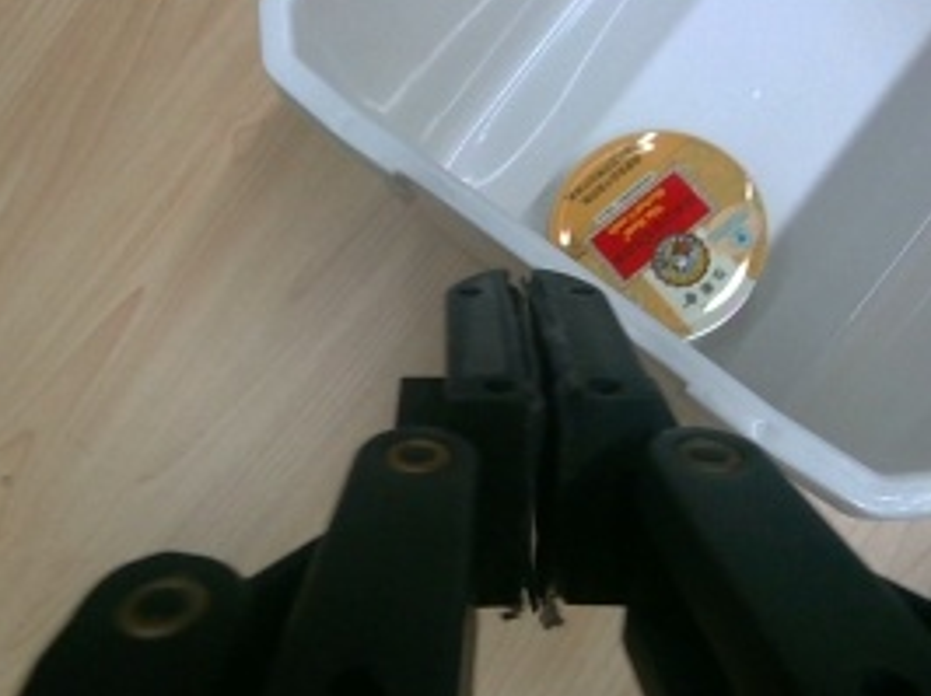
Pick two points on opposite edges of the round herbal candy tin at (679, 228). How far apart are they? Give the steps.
True span ≈ 6.5 cm
Edge pixels: (588, 162), (753, 281)
Span in the image = √((753 - 588)² + (281 - 162)²) = 203 px
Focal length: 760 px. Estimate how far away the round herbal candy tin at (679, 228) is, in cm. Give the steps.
Distance from the camera = focal length · true span / span in the image = 760 · 6.5 / 203 = 24.3 cm
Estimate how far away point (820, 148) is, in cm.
26.9
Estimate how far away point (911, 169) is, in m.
0.263
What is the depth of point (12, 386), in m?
0.306
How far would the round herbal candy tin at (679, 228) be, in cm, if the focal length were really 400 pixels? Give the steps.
Distance from the camera = focal length · true span / span in the image = 400 · 6.5 / 203 = 12.8 cm
